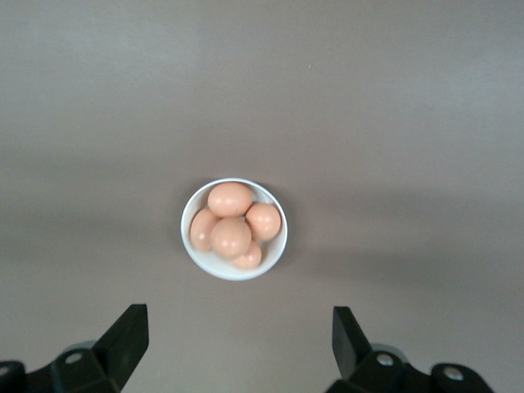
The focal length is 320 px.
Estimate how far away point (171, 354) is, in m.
0.46
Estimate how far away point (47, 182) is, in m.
0.40
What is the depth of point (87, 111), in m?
0.38
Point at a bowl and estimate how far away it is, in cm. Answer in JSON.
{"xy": [234, 229], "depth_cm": 33.5}
